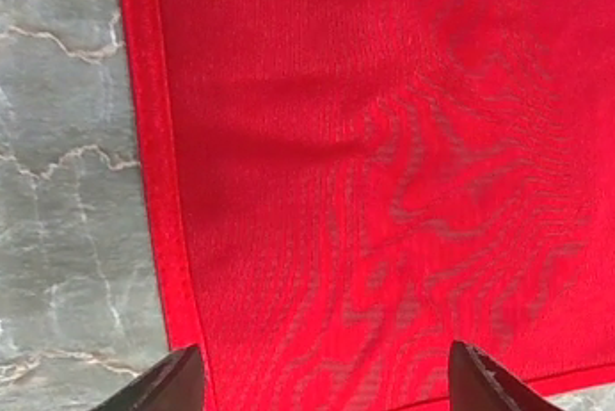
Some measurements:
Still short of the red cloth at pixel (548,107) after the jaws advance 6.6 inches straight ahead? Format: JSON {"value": false}
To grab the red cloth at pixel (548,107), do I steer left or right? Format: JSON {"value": "right"}
